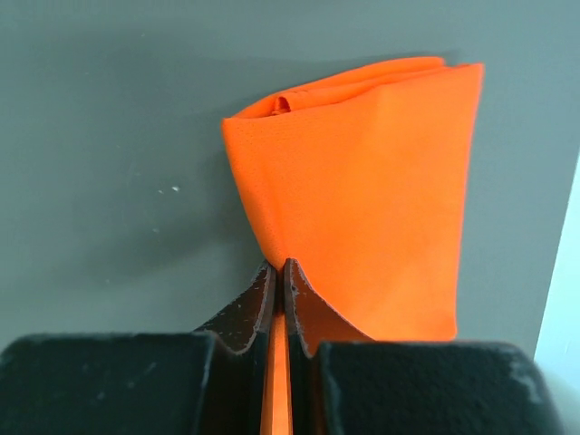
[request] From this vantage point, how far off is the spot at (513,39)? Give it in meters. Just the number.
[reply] 0.283
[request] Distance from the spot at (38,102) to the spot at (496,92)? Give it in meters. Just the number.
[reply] 0.314
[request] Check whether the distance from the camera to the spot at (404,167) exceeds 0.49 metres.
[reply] No.
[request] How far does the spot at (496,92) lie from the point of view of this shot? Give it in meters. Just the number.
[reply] 0.289
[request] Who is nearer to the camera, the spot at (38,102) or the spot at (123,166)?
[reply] spot at (38,102)
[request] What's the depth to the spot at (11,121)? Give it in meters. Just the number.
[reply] 0.124
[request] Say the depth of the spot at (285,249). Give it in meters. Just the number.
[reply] 0.174
